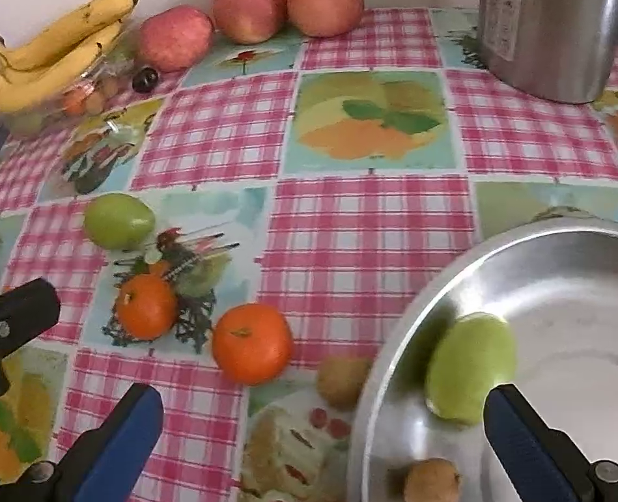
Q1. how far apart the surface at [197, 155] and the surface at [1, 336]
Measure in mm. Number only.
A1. 219

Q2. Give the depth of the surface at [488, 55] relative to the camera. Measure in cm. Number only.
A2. 28.1

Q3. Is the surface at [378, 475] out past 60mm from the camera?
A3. Yes

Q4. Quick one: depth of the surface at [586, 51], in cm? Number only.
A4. 21.6

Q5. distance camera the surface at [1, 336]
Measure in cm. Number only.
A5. 9.1

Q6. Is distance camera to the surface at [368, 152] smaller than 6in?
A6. No

